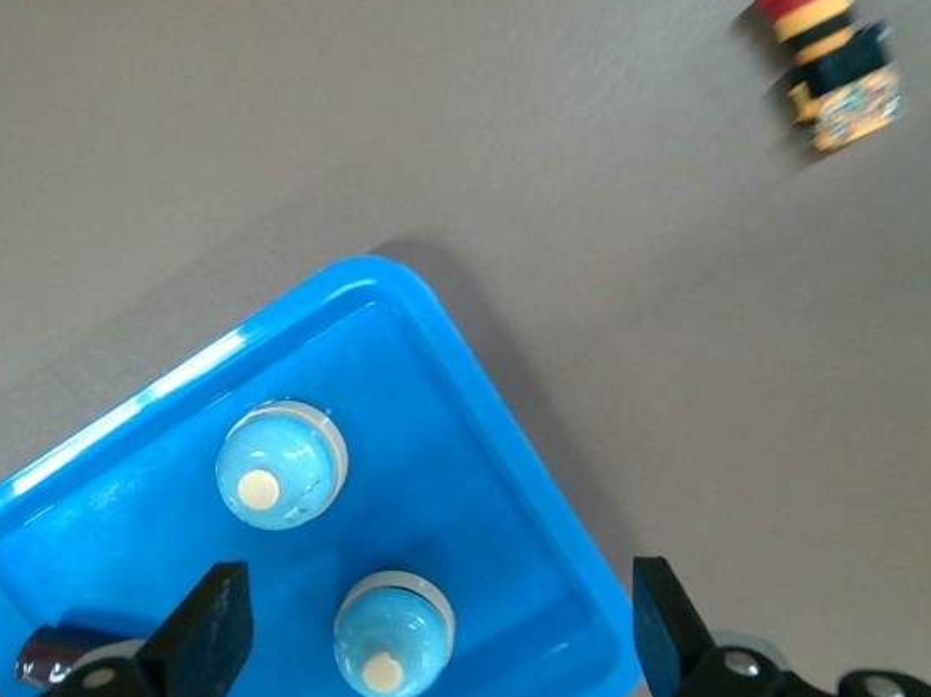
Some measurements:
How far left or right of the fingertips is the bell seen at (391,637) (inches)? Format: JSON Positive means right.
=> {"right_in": -1.3}
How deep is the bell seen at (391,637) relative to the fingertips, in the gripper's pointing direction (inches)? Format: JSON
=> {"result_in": 5.7}
